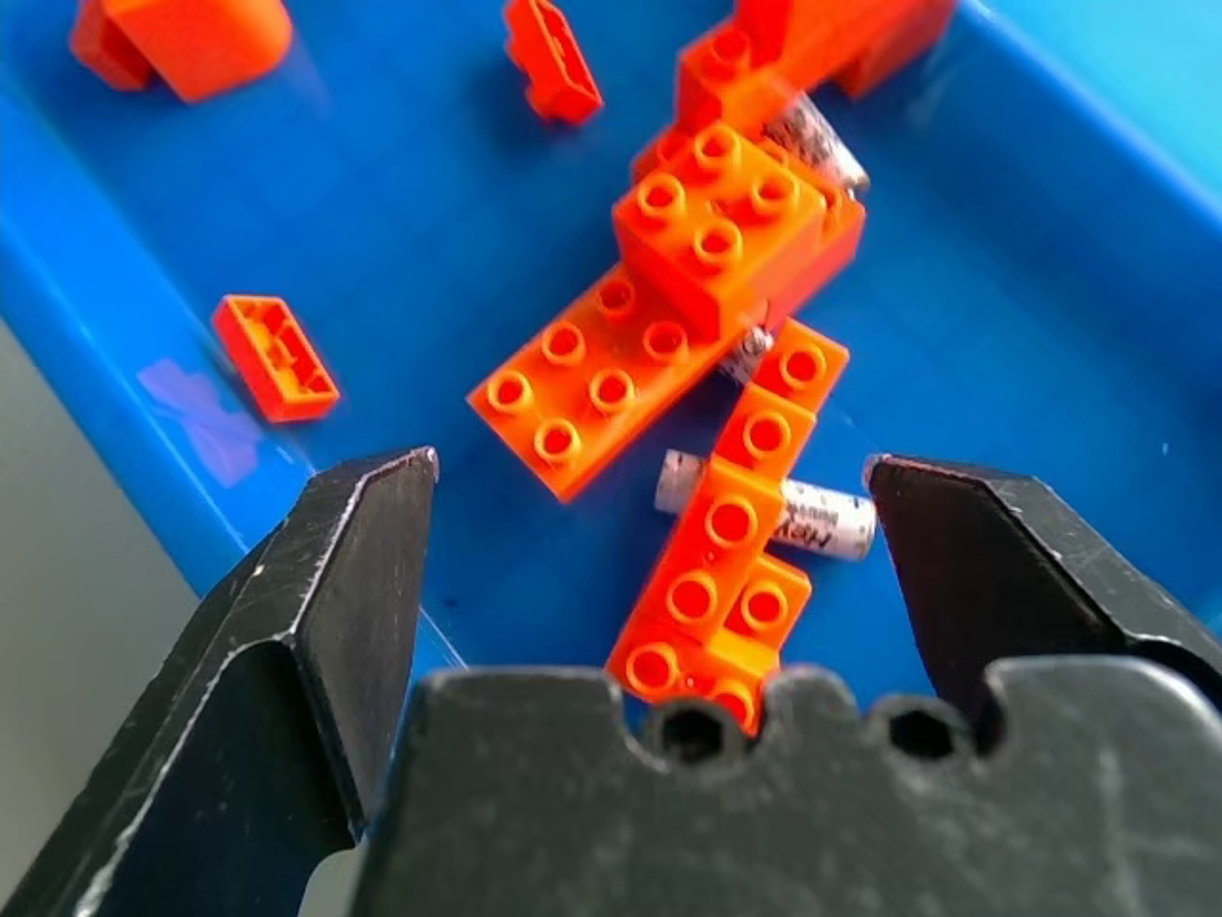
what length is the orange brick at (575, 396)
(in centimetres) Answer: 4.3 centimeters
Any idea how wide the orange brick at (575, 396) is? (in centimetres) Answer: 2.7 centimeters
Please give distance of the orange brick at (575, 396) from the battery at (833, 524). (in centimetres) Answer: 5.8 centimeters
